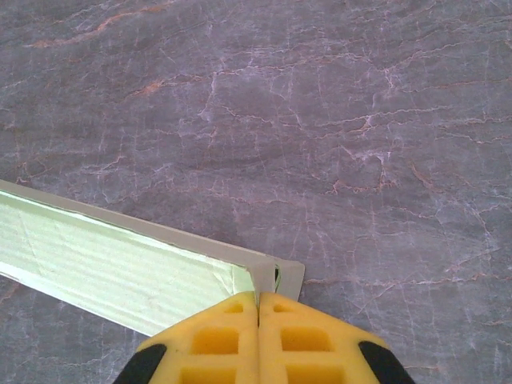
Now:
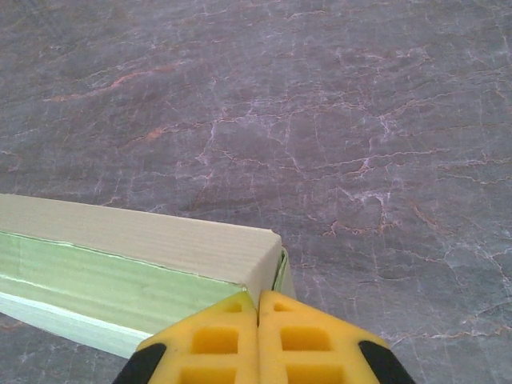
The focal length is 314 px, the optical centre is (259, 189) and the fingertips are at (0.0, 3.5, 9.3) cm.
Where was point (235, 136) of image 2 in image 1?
[237, 90]
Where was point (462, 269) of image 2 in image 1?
[450, 224]
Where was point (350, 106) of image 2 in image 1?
[354, 58]
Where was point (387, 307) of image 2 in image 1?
[382, 258]
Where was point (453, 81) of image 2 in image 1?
[463, 28]
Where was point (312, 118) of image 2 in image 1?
[315, 70]
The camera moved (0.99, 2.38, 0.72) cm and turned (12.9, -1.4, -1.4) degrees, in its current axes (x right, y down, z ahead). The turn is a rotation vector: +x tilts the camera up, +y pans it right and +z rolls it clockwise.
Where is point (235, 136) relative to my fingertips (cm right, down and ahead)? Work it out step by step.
In image 1: (237, 90)
Lens distortion: small
With the camera's turn undone = (237, 90) rotated by (-12.9, 1.4, 1.4) degrees = (247, 163)
Parallax in y = 163 - 136 = 27 px
Pixels from centre = 163 - 189 = -26 px
Depth = (focal length * move down - pixels from centre * move ahead) / parallax = (314 * 2.38 - (-26) * 0.72) / 27 = (747.32 - (-18.72)) / 27 = 766.04 / 27 = 28.4 cm
Right of the camera = (x - centre x) * depth / focal length = (235 - 259) * 28.4 / 314 = -2.2 cm
Down from the camera = (y - centre y) * depth / focal length = (136 - 189) * 28.4 / 314 = -4.8 cm
From the fingertips = (right, down, depth) - fingertips = (-2.2, -4.8, 28.4) - (0.0, 3.5, 9.3) = (-2.2, -8.3, 19.1) cm
Between the fingers? no
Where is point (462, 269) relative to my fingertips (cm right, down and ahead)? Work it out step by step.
In image 1: (450, 224)
Lens distortion: small
With the camera's turn undone = (450, 224) rotated by (-12.9, 1.4, 1.4) degrees = (470, 305)
Parallax in y = 305 - 269 = 36 px
Pixels from centre = 305 - 189 = 116 px
Depth = (focal length * move down - pixels from centre * move ahead) / parallax = (314 * 2.38 - 116 * 0.72) / 36 = (747.32 - 83.52) / 36 = 663.8 / 36 = 18.4 cm
Right of the camera = (x - centre x) * depth / focal length = (462 - 259) * 18.4 / 314 = 11.9 cm
Down from the camera = (y - centre y) * depth / focal length = (269 - 189) * 18.4 / 314 = 4.7 cm
From the fingertips = (right, down, depth) - fingertips = (11.9, 4.7, 18.4) - (0.0, 3.5, 9.3) = (11.9, 1.2, 9.1) cm
Between the fingers? no
